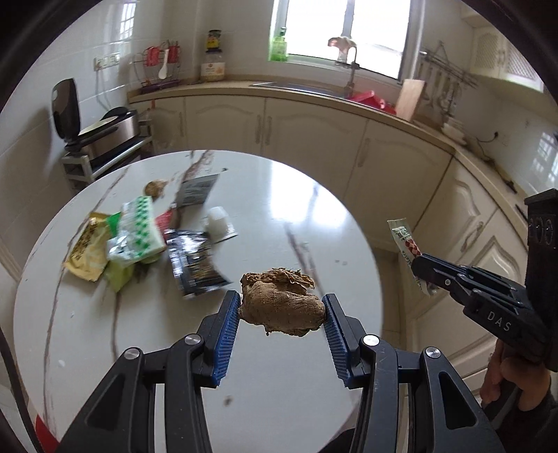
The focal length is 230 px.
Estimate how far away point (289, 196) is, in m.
0.436
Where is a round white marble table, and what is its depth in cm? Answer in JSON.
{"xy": [279, 195], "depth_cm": 43.4}
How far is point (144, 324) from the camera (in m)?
0.230
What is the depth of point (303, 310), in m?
0.110
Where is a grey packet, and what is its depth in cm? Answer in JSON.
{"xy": [197, 190], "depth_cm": 36.6}
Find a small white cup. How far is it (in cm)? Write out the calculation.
Location: (218, 220)
Edge pixels: (205, 231), (229, 219)
Span in pixels = √((229 - 205)² + (231 - 219)²) = 27 px
Actual span ≈ 4.0 cm
Distance from the camera = focal length · actual span / span in pixels = 230 · 4.0 / 27 = 34.1 cm
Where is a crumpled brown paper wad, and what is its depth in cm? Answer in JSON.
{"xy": [281, 303], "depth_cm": 11.2}
